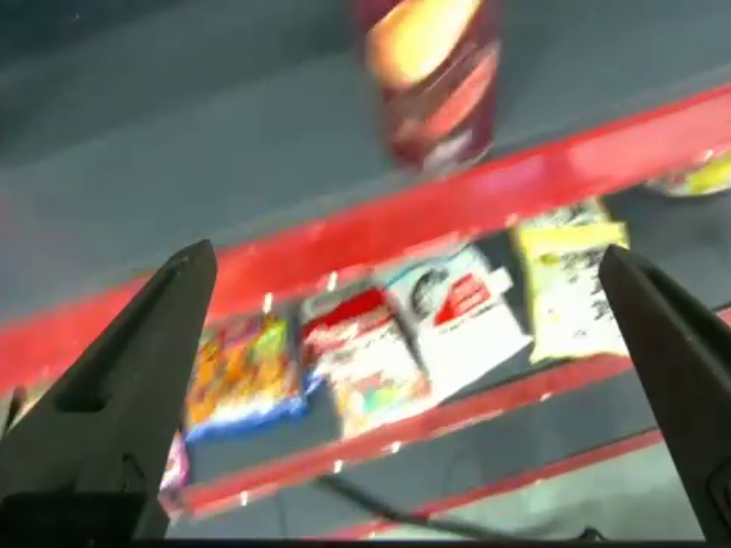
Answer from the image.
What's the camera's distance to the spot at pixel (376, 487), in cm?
96.7 centimetres
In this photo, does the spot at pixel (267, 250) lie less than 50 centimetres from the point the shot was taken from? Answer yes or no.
yes
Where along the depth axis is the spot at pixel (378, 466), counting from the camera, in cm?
98.5 centimetres
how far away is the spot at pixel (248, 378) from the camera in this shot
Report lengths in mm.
661 millimetres
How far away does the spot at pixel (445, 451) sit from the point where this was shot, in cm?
97.5 centimetres
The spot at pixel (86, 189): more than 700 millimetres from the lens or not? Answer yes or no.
no
